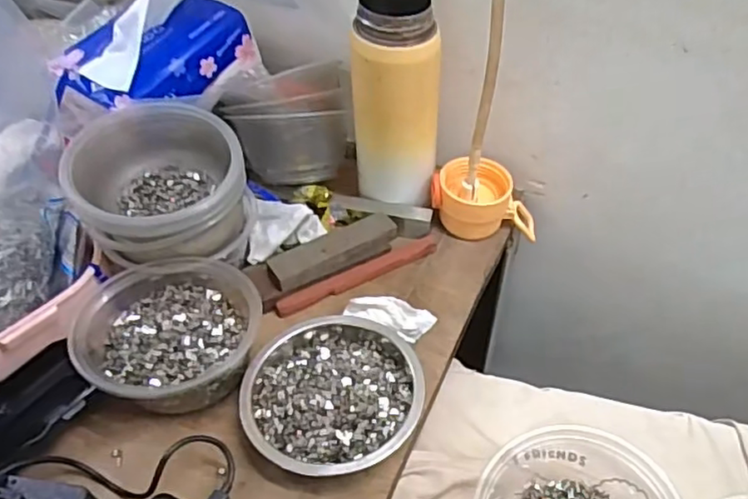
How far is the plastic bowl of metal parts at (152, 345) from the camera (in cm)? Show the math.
Edge pixels: (69, 335), (257, 335)
Physical size ~ 13.4 cm
Size in pixels = 257 - 69 = 188 px
Focal length ~ 620 px
Distance = focal length * physical size / size in pixels = 620 * 13.4 / 188 = 44.2 cm
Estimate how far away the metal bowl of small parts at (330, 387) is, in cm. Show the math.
Edge pixels: (238, 399), (424, 399)
Physical size ~ 13.4 cm
Size in pixels = 424 - 238 = 186 px
Distance = focal length * physical size / size in pixels = 620 * 13.4 / 186 = 44.7 cm
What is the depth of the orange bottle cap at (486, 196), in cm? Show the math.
Edge pixels: (433, 206), (526, 207)
Physical size ~ 8.6 cm
Size in pixels = sqrt((526 - 433)**2 + (207 - 206)**2) = 93 px
Distance = focal length * physical size / size in pixels = 620 * 8.6 / 93 = 57.3 cm
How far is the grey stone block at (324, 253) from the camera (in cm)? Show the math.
Edge pixels: (271, 278), (396, 225)
Physical size ~ 11.3 cm
Size in pixels = sqrt((396 - 271)**2 + (278 - 225)**2) = 136 px
Distance = focal length * physical size / size in pixels = 620 * 11.3 / 136 = 51.5 cm
